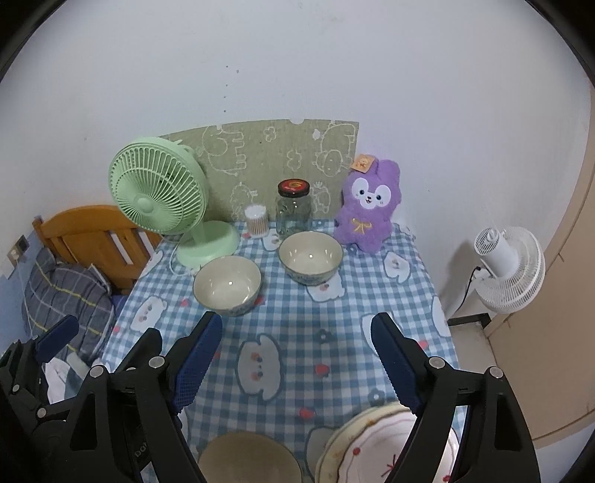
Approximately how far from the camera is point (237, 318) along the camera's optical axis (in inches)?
16.24

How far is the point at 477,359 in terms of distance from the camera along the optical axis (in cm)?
90.8

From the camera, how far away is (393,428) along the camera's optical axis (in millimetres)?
221

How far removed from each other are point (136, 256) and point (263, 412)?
28.87 inches

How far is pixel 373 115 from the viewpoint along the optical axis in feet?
1.385

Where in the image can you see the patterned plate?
(375, 451)

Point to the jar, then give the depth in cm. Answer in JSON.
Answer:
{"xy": [293, 213], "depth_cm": 50.5}

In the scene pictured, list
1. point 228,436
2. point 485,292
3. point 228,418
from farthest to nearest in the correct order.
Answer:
point 485,292, point 228,418, point 228,436

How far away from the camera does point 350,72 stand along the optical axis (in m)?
0.357

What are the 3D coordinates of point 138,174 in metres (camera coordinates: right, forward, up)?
(-0.253, 0.289, 0.130)

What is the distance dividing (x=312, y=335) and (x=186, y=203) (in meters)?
0.317

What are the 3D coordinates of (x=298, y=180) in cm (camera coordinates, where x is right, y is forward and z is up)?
(0.6, 50.8, 17.1)

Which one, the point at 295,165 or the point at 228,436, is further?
the point at 295,165

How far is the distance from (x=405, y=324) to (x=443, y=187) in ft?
1.339

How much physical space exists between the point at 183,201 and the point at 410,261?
0.502 metres

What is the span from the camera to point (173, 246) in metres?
0.563

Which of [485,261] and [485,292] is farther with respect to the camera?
[485,292]

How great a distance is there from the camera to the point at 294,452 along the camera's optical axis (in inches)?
9.30

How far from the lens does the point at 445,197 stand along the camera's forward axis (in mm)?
549
